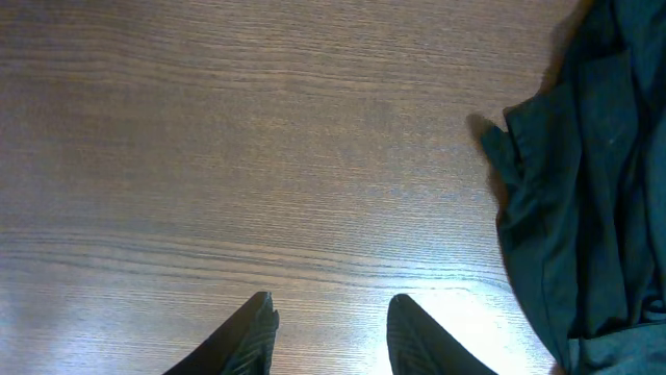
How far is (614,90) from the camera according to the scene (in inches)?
10.76

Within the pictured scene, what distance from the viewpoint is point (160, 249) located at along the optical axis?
0.301 metres

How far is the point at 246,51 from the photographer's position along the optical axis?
0.934 feet

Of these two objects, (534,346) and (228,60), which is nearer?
(228,60)

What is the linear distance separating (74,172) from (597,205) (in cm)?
45.4

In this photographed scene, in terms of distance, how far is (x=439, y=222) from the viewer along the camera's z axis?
30.7 centimetres

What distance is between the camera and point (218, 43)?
283mm

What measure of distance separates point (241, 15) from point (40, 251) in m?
0.273

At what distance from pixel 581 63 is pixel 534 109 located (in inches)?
1.93

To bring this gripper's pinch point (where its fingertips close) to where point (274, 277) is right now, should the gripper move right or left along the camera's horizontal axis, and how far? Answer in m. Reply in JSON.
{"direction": "left", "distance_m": 0.051}

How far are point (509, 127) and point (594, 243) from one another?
127 mm

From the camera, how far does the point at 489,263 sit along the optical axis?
313 mm

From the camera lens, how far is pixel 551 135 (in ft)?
0.945

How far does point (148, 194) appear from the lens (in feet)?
0.968

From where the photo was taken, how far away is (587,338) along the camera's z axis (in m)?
0.311

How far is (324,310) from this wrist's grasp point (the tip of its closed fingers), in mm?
232

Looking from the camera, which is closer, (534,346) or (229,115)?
(229,115)

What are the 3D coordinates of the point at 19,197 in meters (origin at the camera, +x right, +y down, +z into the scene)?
(-0.270, 0.010, 0.291)

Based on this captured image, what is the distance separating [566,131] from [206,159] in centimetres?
30.9

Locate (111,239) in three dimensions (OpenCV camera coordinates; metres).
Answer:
(-0.194, 0.047, 0.298)

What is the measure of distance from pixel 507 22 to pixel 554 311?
0.267 metres

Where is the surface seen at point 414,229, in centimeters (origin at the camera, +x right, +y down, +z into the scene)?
(7.7, 3.9, 30.7)

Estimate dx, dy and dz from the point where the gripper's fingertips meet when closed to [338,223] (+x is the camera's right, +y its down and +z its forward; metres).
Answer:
(0.008, -0.002, 0.209)

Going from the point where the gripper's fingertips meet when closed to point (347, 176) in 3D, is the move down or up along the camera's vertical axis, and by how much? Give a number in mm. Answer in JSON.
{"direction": "up", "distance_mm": 44}

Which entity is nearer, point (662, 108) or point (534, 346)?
point (662, 108)
